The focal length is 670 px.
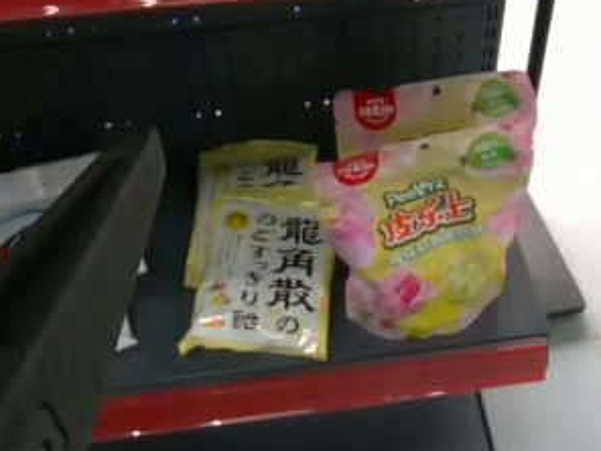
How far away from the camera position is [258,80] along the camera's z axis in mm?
746

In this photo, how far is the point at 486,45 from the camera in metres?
0.72

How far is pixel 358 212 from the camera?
20.62 inches

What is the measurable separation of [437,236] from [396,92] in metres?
0.12

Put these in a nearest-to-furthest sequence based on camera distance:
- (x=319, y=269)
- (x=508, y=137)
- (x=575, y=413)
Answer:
(x=508, y=137) → (x=319, y=269) → (x=575, y=413)

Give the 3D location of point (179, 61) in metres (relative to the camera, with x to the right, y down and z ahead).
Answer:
(-0.130, -0.178, 0.731)

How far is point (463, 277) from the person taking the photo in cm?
57.9

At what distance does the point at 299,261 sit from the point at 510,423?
0.60 meters

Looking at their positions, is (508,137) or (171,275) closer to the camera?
(508,137)

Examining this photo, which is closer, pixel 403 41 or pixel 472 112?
pixel 472 112

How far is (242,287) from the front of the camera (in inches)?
25.22

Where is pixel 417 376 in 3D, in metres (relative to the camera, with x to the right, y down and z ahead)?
(0.107, 0.137, 0.618)

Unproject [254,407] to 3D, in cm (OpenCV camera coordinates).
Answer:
(-3.9, 16.2, 62.3)

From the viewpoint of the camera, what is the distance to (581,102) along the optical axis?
151.7cm

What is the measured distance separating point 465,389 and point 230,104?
0.40m

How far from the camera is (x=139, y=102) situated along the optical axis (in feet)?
2.49

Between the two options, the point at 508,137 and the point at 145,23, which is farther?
the point at 145,23

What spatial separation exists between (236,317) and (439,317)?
0.18 metres

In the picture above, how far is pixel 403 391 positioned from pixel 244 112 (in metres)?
0.35

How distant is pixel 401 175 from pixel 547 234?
86.9 cm

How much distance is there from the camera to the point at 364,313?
0.61m

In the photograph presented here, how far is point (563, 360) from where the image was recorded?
112.8cm

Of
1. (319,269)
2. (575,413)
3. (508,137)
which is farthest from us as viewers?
(575,413)
